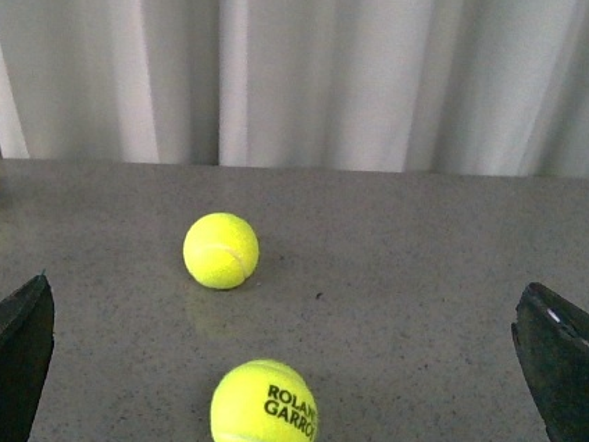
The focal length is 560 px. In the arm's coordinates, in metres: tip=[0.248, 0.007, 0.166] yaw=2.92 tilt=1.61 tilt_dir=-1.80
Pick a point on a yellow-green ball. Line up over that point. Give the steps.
Yellow-green ball: pixel (264, 416)
Going straight down, the gripper lands: below the image
Offset right in the image ≈ 0.007 m
Offset up in the image ≈ 0.139 m
Image right, in the arm's axes = (cos(yaw), sin(yaw)) = (cos(2.92), sin(2.92)) = (-0.976, 0.220)
Image up, in the arm's axes = (-sin(yaw), cos(yaw)) = (-0.220, -0.976)
Move = offset right × image right + offset up × image up = 0.007 × (-0.976, 0.220) + 0.139 × (-0.220, -0.976) = (-0.037, -0.134) m
Target = tip + move = (0.248, 0.007) + (-0.037, -0.134) = (0.211, -0.127) m
Length of the move = √((-0.037)² + (-0.134)²) = 0.139 m
Already lined up (within 0.02 m)? 0.139 ≥ 0.02, so no
